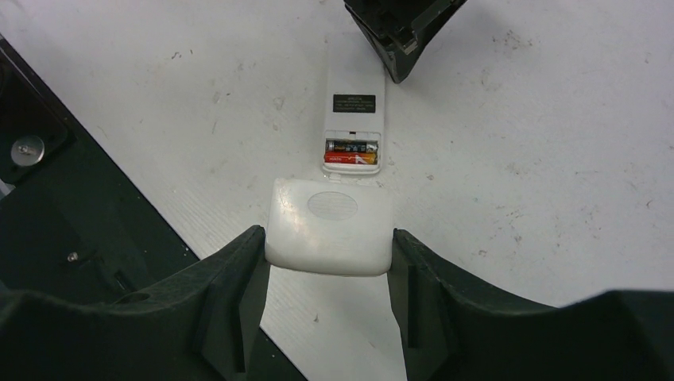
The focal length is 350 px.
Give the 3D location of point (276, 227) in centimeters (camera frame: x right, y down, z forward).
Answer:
(-2.1, 1.4, 12.9)

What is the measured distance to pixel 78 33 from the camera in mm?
340

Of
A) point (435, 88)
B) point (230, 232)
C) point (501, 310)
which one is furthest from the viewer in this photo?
point (435, 88)

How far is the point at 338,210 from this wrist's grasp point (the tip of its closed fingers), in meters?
0.021

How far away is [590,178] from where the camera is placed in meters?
0.304

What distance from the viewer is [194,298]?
71 millimetres

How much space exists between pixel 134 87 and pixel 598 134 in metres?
0.435

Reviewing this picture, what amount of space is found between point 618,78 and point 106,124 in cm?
48.5

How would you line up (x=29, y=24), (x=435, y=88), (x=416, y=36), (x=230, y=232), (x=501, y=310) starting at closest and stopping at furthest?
(x=501, y=310)
(x=416, y=36)
(x=230, y=232)
(x=435, y=88)
(x=29, y=24)

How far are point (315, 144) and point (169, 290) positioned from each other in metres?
0.245

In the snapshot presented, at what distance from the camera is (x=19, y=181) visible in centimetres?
30.8

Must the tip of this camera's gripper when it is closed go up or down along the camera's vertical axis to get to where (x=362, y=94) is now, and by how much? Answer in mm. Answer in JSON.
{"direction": "up", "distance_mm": 102}

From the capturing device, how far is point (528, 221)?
298mm

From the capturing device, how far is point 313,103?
12.64 inches

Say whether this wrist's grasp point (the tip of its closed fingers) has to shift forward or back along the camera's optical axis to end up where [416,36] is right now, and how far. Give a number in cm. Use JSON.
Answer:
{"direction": "forward", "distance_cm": 7.2}

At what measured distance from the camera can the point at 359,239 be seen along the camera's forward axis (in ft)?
0.424

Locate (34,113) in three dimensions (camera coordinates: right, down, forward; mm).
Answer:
(-279, -71, 316)

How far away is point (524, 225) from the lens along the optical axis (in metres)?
0.297

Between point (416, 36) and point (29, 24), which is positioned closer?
point (416, 36)

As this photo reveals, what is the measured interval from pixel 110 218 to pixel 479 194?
328mm

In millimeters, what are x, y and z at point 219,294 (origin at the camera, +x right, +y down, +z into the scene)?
(-28, 26, 84)

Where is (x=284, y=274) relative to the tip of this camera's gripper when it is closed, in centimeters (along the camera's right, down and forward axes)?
(-4.0, 5.3, 14.4)

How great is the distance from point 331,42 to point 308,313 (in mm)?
251

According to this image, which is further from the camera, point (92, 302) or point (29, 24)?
point (29, 24)

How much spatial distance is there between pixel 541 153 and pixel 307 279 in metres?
0.236

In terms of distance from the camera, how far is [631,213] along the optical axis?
0.297 m
